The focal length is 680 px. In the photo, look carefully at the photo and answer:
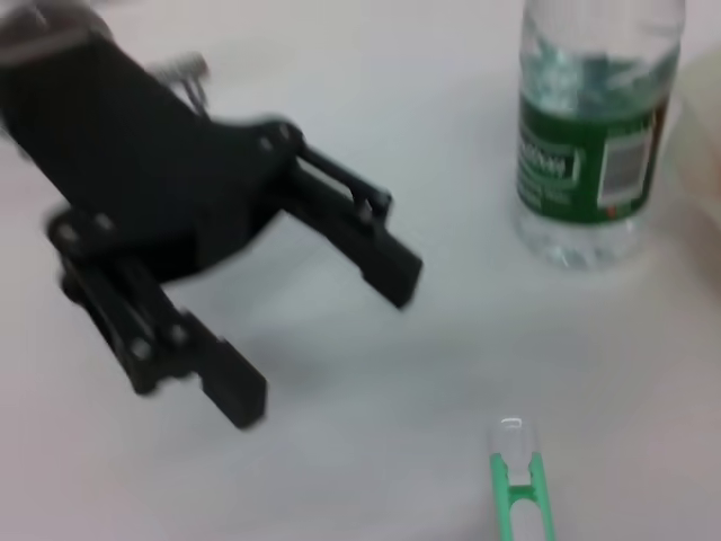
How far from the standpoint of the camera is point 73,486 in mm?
273

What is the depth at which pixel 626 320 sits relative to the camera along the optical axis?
29.5 centimetres

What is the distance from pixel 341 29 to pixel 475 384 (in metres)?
0.331

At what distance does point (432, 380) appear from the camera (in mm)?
286

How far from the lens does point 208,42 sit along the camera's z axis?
52.4 centimetres

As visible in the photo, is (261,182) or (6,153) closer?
(261,182)

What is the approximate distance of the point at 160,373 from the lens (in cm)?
17.9

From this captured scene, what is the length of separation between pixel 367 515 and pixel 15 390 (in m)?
0.174

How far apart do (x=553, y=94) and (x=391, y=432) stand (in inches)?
5.74

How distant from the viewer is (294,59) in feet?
1.611

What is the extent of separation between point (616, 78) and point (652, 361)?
0.113m

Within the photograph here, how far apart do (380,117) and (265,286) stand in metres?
0.149

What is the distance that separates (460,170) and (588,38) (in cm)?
14.0

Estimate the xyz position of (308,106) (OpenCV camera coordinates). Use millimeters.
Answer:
(-39, -108, 446)

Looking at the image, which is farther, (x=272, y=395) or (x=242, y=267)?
(x=242, y=267)

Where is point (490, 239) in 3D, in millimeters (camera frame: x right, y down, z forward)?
(61, -16, 340)

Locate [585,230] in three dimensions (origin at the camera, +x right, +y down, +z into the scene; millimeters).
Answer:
(95, -18, 298)

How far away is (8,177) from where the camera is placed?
16.96 inches

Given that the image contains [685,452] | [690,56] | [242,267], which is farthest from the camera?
[690,56]

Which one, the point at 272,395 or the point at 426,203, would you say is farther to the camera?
the point at 426,203

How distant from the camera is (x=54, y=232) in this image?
0.610ft

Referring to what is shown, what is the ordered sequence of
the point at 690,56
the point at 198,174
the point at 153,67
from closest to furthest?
the point at 198,174, the point at 690,56, the point at 153,67

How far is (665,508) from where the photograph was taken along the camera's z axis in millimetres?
238
